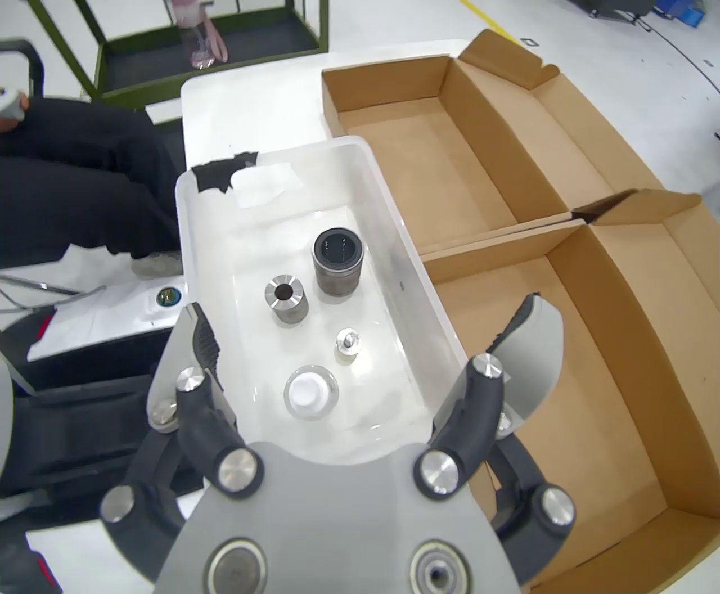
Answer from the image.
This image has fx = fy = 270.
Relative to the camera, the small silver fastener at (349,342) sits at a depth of 25.4cm.
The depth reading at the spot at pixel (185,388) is 7.9cm.
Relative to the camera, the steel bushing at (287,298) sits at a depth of 27.5cm.
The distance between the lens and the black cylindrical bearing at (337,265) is 25.6cm.
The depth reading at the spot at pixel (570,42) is 174.5cm.
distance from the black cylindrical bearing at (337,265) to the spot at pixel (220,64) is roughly 93.2cm
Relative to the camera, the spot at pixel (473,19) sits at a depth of 177.4cm.
